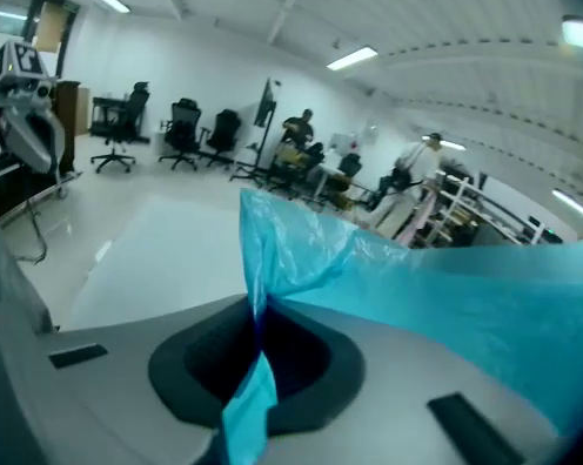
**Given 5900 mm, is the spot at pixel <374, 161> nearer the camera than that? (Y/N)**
Y

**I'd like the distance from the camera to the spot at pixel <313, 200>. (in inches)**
130.5

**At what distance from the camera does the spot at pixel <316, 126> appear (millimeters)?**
3341

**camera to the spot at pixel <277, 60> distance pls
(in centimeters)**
242.2

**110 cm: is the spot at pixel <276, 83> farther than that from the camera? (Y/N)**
Y

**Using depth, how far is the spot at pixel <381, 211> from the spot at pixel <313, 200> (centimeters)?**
131.9

